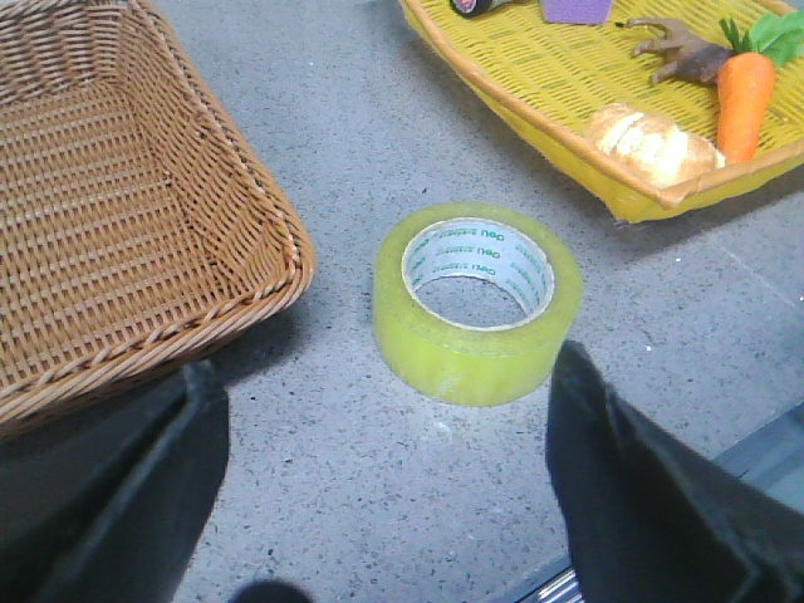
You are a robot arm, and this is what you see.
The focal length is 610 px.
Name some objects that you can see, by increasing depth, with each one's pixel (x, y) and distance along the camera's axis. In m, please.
- green tape roll: [446, 361]; 0.301 m
- brown wicker basket: [142, 233]; 0.379 m
- bread roll: [663, 155]; 0.390 m
- orange toy carrot: [745, 82]; 0.473 m
- brown toy animal: [689, 57]; 0.527 m
- yellow basket: [544, 81]; 0.538 m

